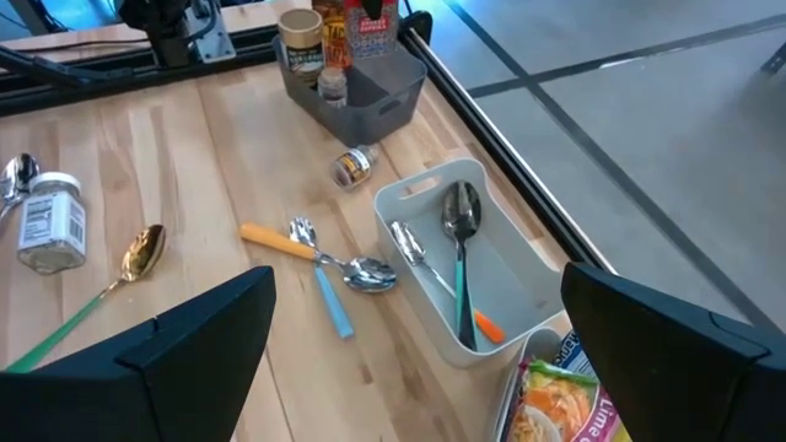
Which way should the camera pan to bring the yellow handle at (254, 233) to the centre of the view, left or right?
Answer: Left.
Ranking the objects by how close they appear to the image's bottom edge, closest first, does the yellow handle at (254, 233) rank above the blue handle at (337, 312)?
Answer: No.
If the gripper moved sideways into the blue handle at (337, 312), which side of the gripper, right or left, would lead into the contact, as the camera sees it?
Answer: Left.
